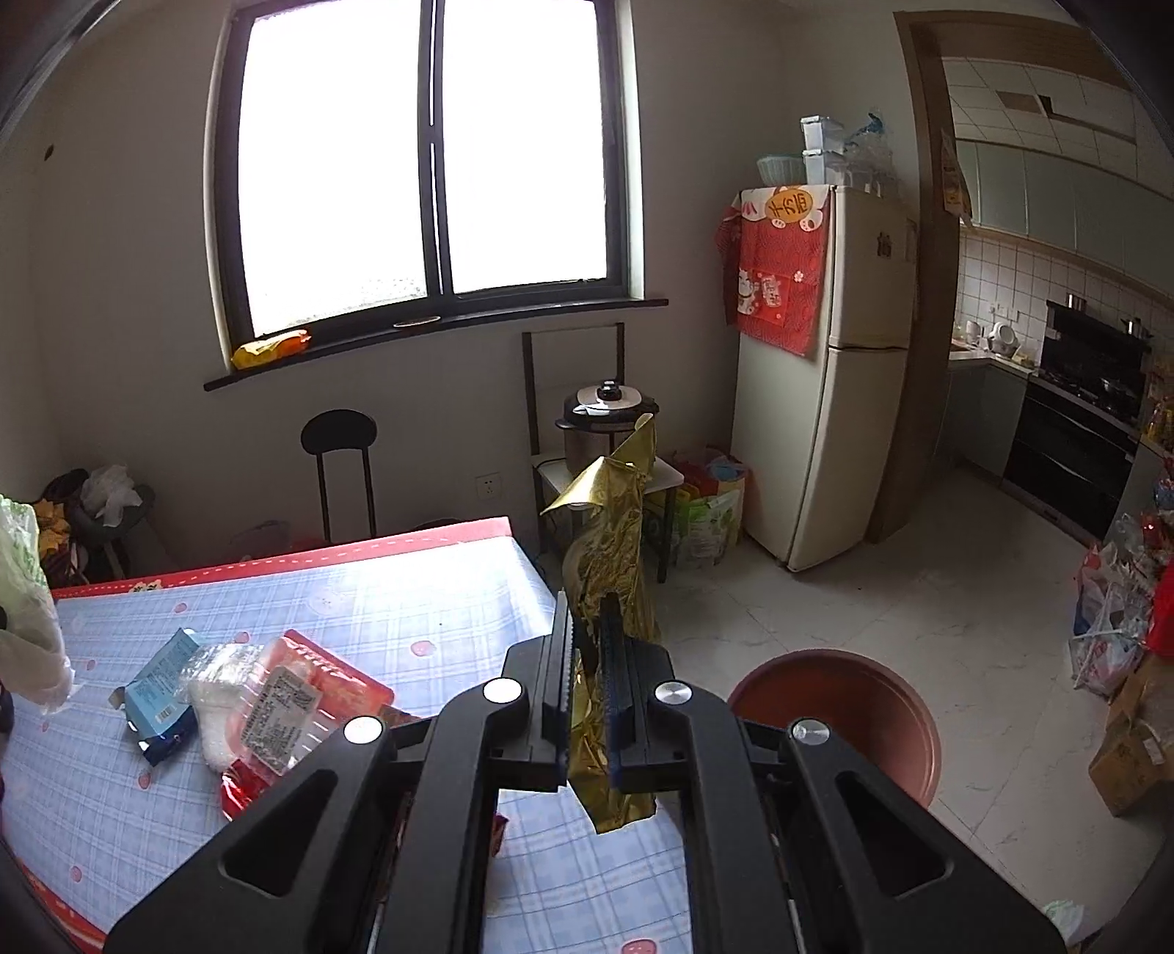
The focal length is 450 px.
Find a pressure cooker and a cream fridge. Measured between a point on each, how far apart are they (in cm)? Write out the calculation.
Pressure cooker: pixel (601, 415), depth ≈ 120.4 cm
Cream fridge: pixel (813, 422), depth ≈ 131.4 cm
Offset in the image plane ≈ 69.2 cm
Depth offset = 131.4 - 120.4 = 11.0 cm
Distance = √(offset in the image plane² + depth offset²) = √(69.2² + 11.0²) = 70.1 cm
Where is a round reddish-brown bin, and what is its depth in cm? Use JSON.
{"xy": [870, 707], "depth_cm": 41.0}
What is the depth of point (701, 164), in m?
1.318
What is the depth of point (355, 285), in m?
1.210
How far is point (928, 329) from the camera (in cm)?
125.6
